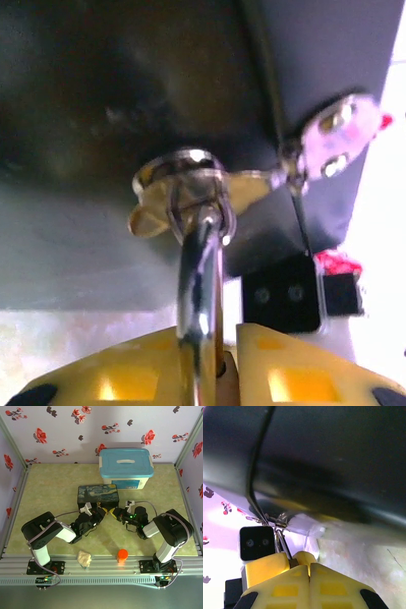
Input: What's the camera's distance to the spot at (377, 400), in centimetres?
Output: 6.1 centimetres.
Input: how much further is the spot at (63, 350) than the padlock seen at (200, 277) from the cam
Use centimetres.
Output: 14.2 centimetres.
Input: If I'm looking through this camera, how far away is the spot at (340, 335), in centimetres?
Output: 20.0 centimetres.
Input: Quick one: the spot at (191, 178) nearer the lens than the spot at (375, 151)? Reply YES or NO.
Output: YES.
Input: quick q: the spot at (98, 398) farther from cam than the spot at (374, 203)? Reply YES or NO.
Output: NO.
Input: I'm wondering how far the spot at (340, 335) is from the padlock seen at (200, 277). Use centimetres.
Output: 16.7 centimetres.
